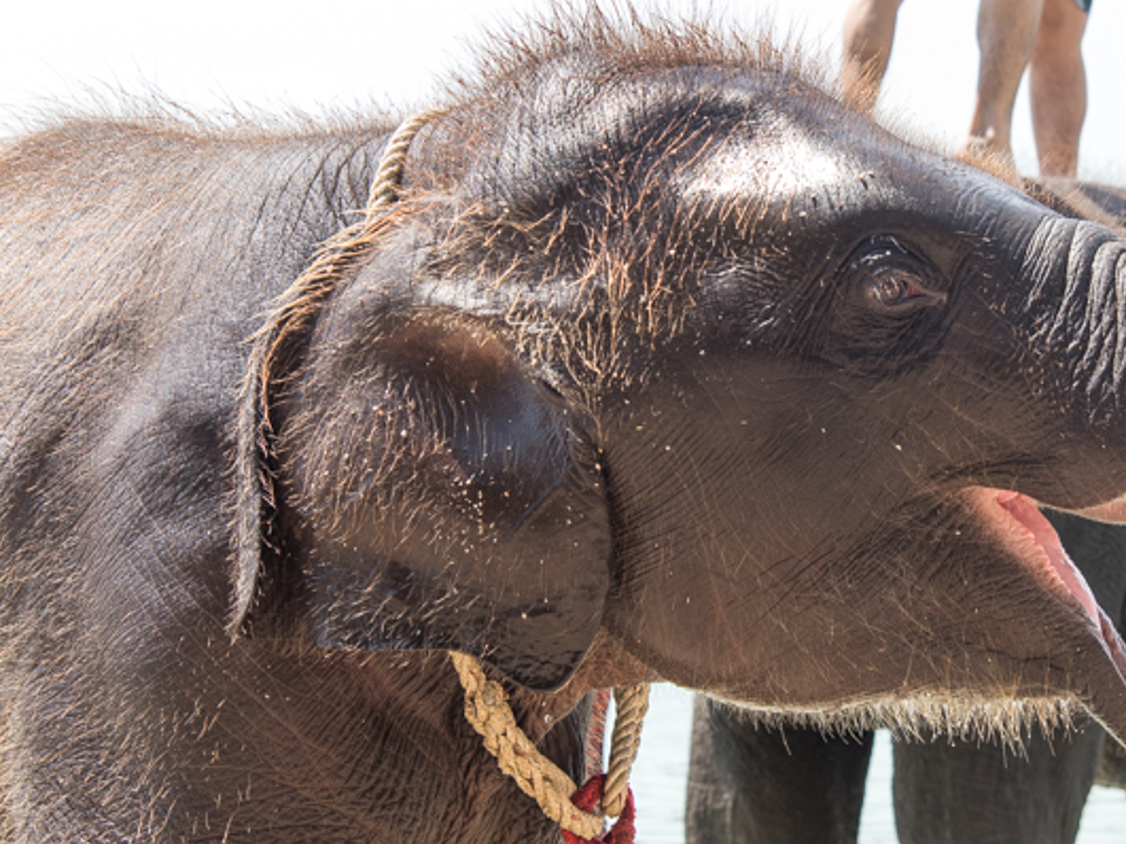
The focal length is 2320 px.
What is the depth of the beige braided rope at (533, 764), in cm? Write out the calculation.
Edge pixels: (449, 657), (649, 693)
Physical span ≈ 23.8 cm
Span in pixels = sqrt((649 - 449)^2 + (693 - 657)^2) = 203 px
Depth = focal length * physical span / span in pixels = 2320 * 23.8 / 203 = 272.0 cm
